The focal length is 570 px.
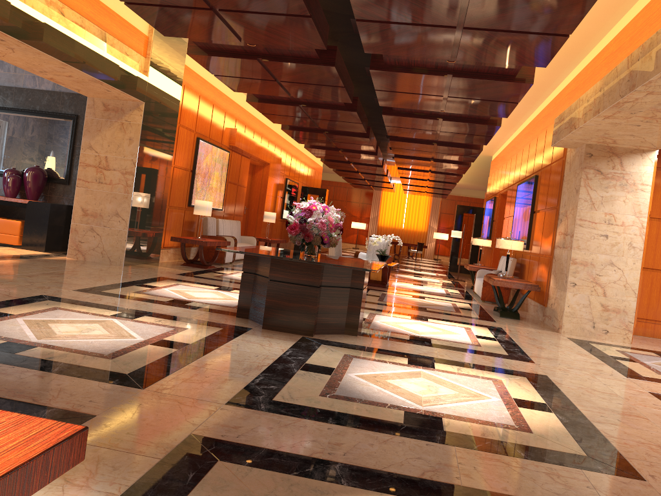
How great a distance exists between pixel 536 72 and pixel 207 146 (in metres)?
6.79

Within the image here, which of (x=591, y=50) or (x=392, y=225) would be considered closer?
(x=591, y=50)

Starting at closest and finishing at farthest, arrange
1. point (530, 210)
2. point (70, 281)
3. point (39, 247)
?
point (70, 281) → point (39, 247) → point (530, 210)

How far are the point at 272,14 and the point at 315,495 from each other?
5150mm

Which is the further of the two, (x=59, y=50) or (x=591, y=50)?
(x=591, y=50)

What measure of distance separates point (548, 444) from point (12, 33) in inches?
261

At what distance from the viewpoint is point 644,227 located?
8.01 meters

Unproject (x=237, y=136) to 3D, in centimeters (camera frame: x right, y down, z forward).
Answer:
(-227, -217, 1403)

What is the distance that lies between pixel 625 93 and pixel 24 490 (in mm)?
5980

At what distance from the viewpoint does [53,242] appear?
33.5 feet

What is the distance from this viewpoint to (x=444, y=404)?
12.7 ft

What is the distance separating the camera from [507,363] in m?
5.55

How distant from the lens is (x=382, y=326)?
267 inches

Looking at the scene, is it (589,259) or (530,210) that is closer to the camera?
(589,259)

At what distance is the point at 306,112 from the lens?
11479 mm

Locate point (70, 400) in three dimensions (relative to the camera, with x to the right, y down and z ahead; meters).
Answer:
(-1.39, 0.93, 3.05)

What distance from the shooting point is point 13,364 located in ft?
11.6

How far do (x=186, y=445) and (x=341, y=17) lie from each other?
23.3ft

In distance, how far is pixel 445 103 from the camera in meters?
9.24

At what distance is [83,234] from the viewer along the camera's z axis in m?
9.61

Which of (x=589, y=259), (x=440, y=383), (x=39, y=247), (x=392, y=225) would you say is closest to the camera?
(x=440, y=383)

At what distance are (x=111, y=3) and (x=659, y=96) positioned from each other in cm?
726

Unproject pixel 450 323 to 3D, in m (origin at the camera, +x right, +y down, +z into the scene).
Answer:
(1.63, 1.34, 7.73)
